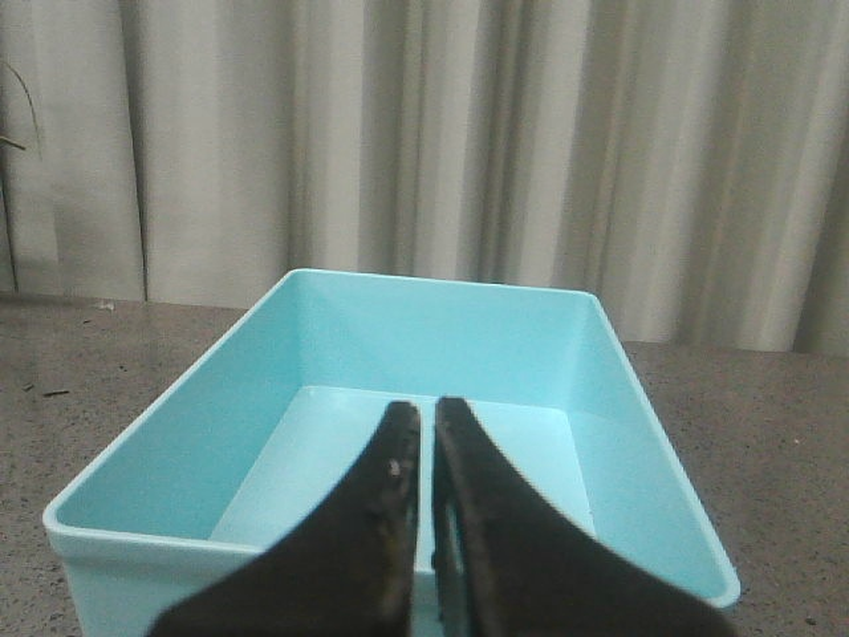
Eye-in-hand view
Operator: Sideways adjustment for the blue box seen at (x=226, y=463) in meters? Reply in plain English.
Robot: 0.11 meters to the left, roughly.
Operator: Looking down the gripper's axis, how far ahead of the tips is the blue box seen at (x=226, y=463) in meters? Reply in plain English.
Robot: Still 0.23 meters.
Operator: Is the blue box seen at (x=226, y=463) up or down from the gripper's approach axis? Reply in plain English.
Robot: Move down.
